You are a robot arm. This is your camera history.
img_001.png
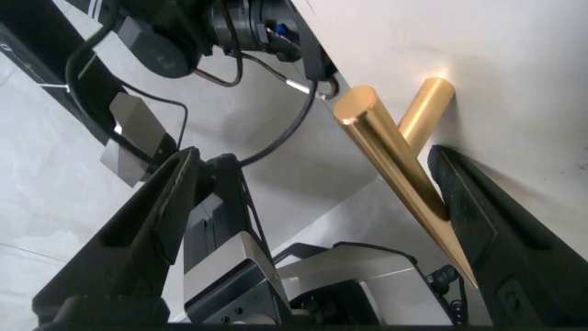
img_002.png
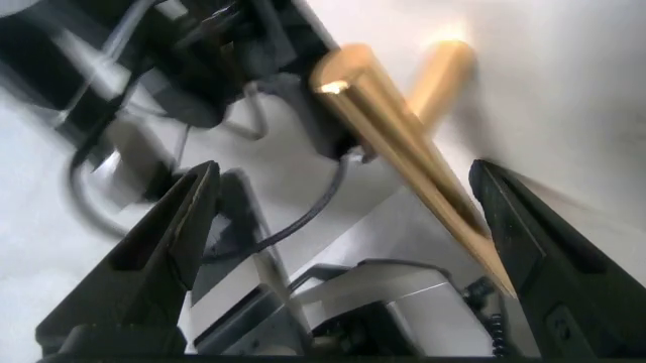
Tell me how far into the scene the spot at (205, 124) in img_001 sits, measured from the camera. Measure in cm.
71.4
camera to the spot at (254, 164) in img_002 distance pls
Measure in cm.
77.0
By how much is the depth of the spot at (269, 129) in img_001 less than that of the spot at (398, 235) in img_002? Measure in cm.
12.0
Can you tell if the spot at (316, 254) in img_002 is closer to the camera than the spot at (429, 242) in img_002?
No.
